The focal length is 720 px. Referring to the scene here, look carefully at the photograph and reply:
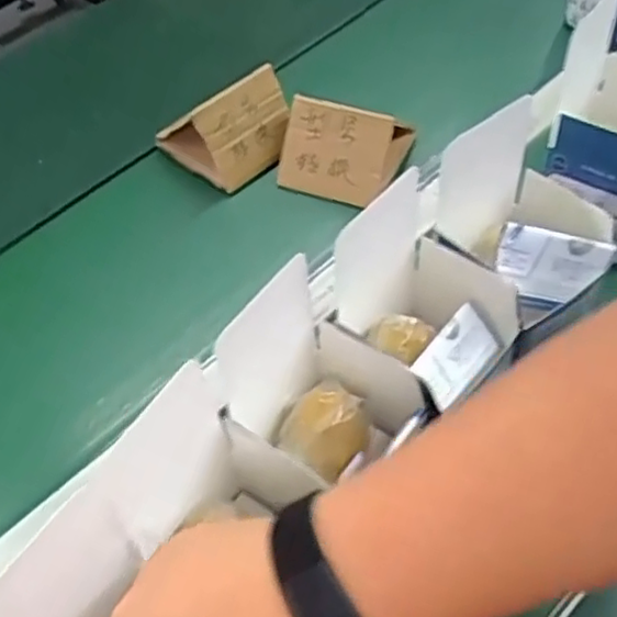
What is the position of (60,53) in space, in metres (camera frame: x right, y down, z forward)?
(-0.329, -0.339, 0.940)

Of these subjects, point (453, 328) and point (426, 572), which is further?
point (453, 328)

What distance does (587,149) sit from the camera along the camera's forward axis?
0.544 metres

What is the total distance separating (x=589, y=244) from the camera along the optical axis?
0.473 meters

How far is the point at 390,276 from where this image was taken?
483 mm

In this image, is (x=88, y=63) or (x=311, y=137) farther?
(x=88, y=63)

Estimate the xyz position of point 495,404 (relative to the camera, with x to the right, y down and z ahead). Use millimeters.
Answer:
(64, 33, 255)

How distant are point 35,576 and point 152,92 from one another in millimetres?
809

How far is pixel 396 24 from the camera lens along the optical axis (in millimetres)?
1227

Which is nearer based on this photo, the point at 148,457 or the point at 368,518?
the point at 368,518

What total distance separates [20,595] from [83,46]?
81.4 centimetres

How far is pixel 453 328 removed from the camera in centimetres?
46.2

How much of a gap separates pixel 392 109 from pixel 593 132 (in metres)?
0.949

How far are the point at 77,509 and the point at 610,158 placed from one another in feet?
1.440

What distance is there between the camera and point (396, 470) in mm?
256

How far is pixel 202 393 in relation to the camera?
37.4 cm

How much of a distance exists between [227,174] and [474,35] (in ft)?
2.431

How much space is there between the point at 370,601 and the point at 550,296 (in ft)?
0.986

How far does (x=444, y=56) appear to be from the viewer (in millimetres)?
1296

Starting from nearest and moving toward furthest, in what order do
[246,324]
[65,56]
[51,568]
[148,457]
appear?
[51,568] → [148,457] → [246,324] → [65,56]

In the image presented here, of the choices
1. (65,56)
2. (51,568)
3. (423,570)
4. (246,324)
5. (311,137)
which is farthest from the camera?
(65,56)

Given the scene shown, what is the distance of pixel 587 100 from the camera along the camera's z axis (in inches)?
22.17

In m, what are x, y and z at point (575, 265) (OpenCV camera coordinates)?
(0.171, -0.028, 0.480)
